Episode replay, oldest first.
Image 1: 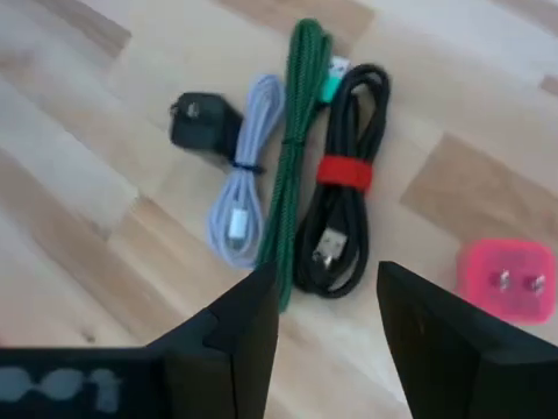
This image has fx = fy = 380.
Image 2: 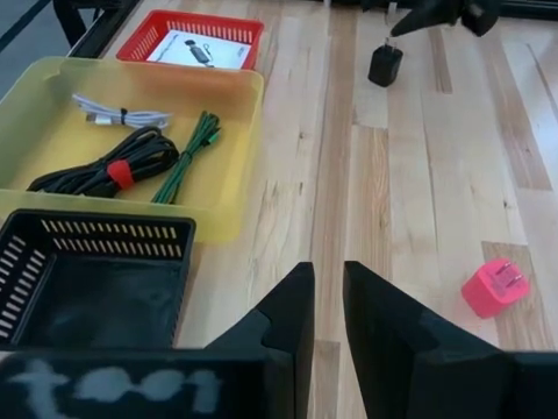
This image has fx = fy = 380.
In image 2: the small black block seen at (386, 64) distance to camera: 47 cm
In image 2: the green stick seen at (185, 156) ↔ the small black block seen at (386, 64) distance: 27 cm
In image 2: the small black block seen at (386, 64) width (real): 4 cm
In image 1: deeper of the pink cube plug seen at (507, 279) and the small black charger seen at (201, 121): the small black charger
